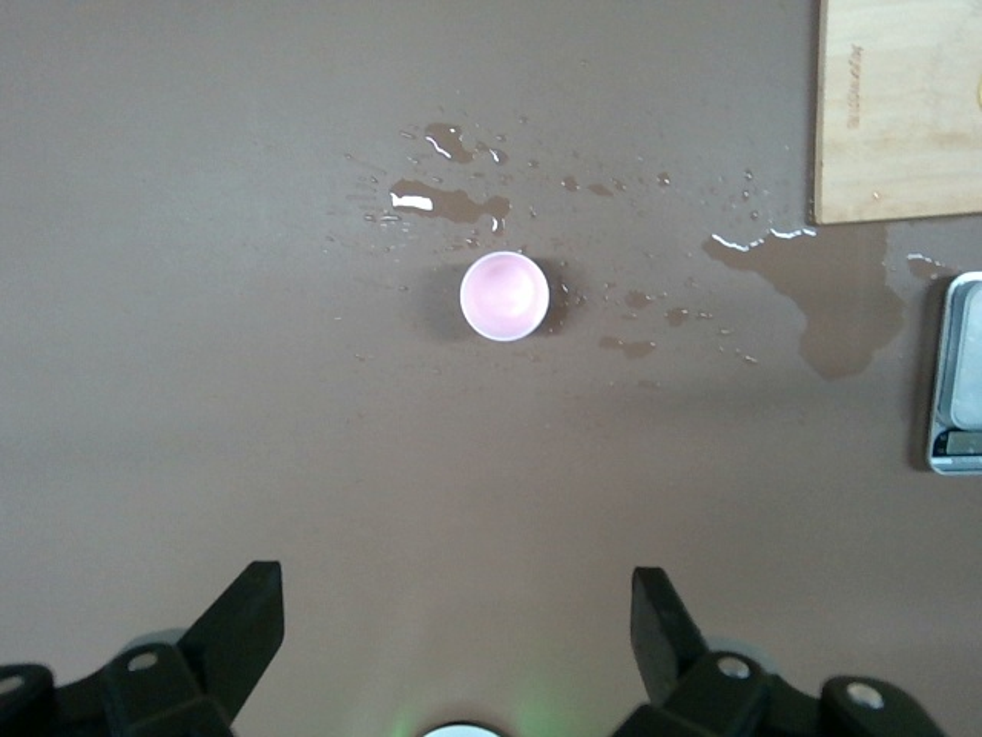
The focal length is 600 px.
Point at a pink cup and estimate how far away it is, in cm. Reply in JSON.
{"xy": [502, 287], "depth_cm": 52.7}
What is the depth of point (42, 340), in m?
0.618
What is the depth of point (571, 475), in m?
0.635
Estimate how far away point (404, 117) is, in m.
0.564
